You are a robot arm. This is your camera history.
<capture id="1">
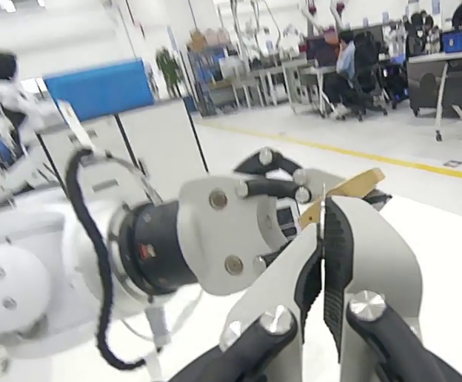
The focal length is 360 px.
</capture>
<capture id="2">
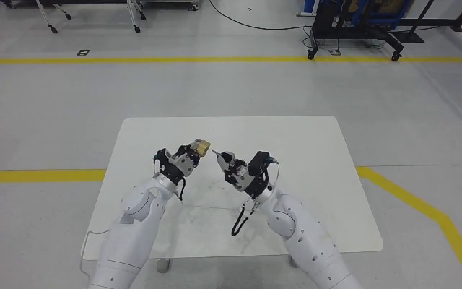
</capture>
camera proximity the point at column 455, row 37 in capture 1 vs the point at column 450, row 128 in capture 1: The point at column 455, row 37 in capture 1
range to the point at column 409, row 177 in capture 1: 8.0 feet
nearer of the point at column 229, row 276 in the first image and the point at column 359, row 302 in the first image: The point at column 359, row 302 in the first image
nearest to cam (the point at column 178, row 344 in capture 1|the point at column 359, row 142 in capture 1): The point at column 178, row 344 in capture 1
